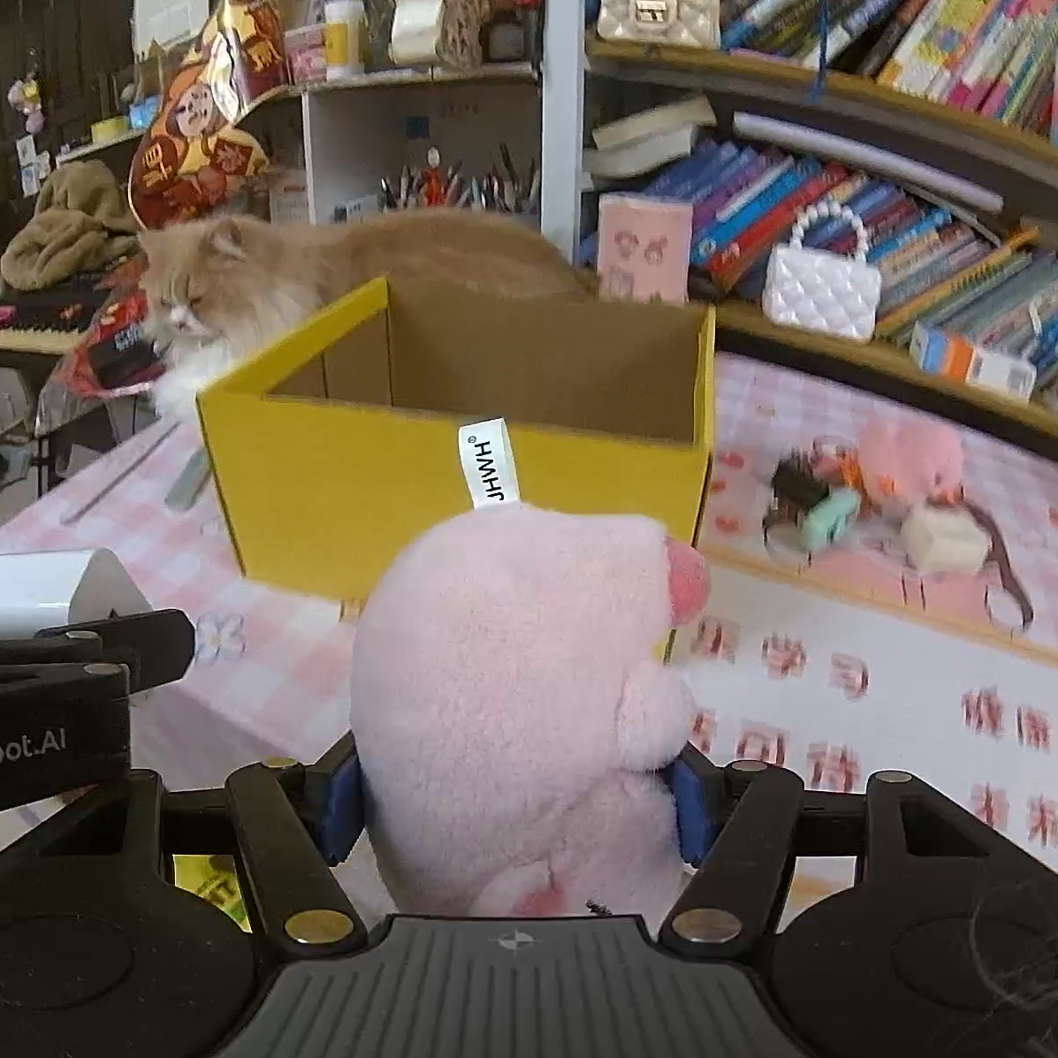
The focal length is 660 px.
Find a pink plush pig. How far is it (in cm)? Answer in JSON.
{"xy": [518, 714], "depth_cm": 10.3}
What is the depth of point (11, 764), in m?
0.07
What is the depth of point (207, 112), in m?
0.71
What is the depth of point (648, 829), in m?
0.10
